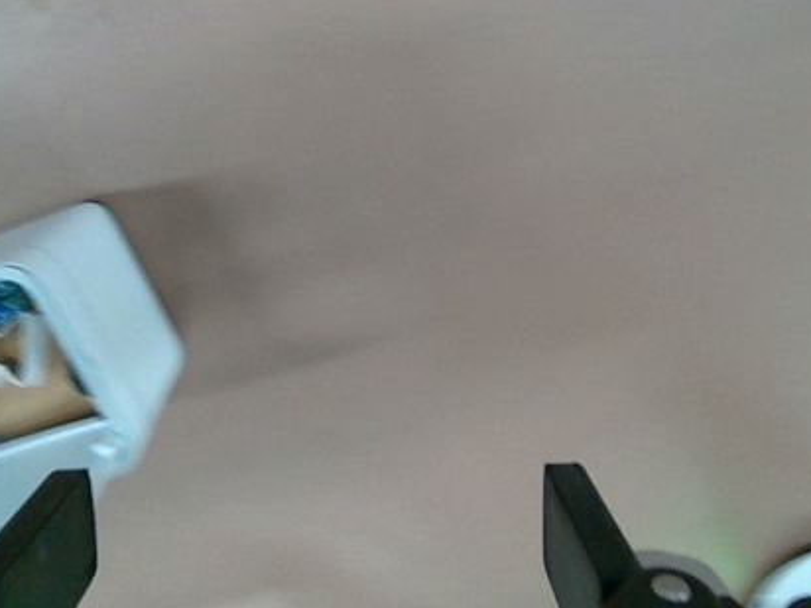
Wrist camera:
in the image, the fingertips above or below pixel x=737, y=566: above
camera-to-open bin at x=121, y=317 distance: 482 mm
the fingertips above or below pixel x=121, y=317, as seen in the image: below
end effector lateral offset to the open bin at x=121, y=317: left: 145 mm
